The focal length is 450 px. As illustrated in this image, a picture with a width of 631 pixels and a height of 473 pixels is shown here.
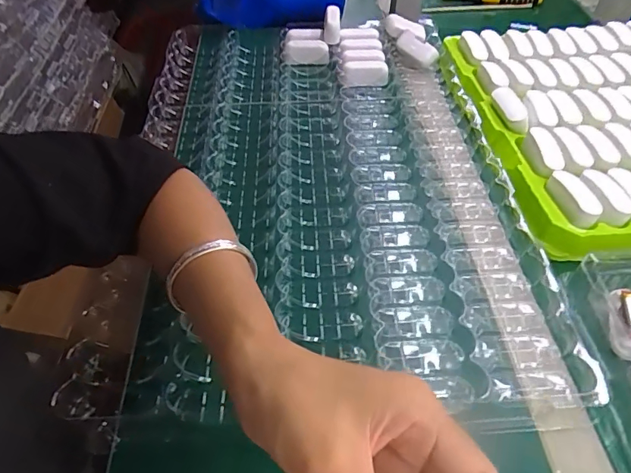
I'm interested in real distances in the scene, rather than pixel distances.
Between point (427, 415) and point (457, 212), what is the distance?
0.975 feet

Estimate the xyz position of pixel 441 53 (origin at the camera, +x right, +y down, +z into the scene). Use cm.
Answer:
(17.5, -25.4, 62.9)

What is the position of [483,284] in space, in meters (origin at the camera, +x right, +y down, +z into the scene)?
(0.147, 0.042, 0.397)

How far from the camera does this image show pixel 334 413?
0.618 ft

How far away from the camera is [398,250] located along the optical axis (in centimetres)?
42.6

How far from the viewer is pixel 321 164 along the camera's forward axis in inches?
20.19

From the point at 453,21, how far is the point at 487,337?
2.137 feet

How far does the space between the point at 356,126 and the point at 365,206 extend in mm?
138

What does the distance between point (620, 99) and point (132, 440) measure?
619 millimetres

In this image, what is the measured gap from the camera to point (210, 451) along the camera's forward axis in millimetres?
313

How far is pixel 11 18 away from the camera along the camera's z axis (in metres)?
0.775

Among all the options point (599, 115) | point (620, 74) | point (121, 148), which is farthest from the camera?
point (620, 74)

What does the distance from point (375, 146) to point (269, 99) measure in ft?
0.546

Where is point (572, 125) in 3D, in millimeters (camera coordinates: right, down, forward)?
(287, -124, 507)

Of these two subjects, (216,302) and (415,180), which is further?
(415,180)

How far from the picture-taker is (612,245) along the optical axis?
401 mm

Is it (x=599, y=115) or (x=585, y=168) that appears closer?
(x=585, y=168)

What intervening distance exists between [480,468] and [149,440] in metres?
0.231

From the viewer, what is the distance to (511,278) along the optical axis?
15.83 inches

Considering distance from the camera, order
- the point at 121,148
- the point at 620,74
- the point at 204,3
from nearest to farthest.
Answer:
the point at 121,148 → the point at 620,74 → the point at 204,3

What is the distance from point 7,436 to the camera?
0.969 feet

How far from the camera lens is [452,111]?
0.573 metres

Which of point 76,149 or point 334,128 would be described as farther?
point 334,128
